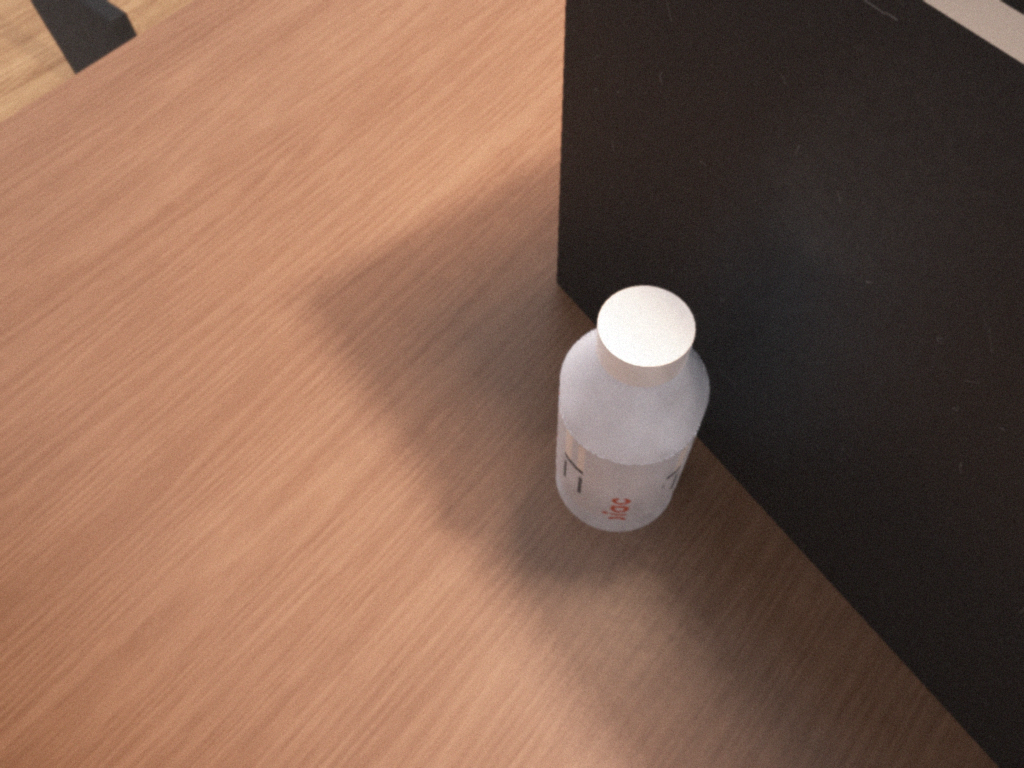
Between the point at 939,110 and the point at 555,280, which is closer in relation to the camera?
the point at 939,110

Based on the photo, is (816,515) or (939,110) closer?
(939,110)

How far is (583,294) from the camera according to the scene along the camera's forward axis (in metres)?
0.379

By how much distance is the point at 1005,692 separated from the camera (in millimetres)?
258

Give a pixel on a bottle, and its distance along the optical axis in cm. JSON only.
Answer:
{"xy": [629, 410], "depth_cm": 25.6}

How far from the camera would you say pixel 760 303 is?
0.261 meters

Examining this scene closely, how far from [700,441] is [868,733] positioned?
0.130 metres

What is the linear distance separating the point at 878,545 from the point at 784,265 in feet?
0.360

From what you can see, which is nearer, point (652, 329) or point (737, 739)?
point (652, 329)

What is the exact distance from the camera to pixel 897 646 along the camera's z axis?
0.990 feet

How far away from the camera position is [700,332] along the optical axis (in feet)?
0.996

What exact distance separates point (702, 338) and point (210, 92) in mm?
350

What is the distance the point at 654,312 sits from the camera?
0.811ft

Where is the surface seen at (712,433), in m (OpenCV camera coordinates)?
(0.087, 0.021, 0.340)

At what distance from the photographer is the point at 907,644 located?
0.295 metres

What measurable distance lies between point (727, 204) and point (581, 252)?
0.114 meters

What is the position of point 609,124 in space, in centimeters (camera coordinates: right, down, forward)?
(3.5, -9.3, 28.1)

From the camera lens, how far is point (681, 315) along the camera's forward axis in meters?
0.246
